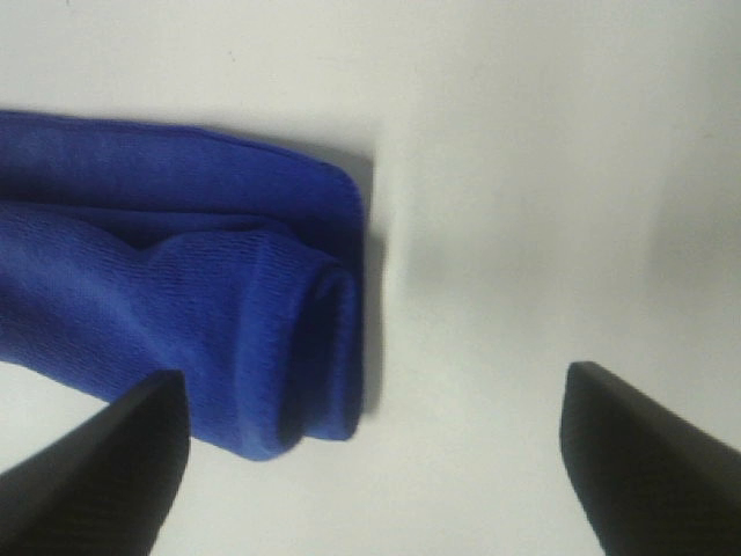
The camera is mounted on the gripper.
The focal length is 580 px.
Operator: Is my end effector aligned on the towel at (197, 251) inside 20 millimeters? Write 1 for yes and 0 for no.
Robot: 0
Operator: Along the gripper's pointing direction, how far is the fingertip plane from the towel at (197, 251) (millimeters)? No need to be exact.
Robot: 76
